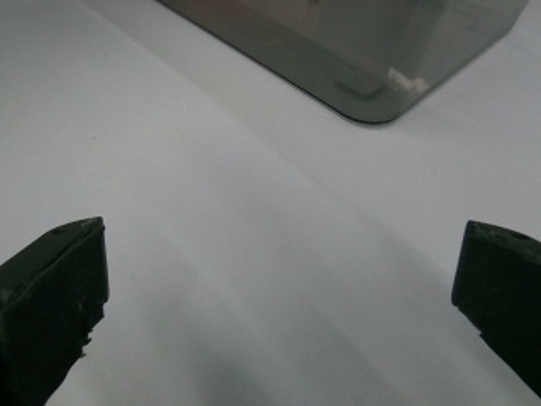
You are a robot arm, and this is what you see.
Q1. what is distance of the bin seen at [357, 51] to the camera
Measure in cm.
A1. 22.9 centimeters

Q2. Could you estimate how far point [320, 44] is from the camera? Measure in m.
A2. 0.233 meters

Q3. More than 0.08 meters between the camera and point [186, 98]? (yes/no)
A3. yes

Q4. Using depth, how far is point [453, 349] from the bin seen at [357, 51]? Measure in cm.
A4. 17.4 centimeters

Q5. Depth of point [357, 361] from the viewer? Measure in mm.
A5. 126 millimeters

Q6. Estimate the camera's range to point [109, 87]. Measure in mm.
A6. 205 millimeters

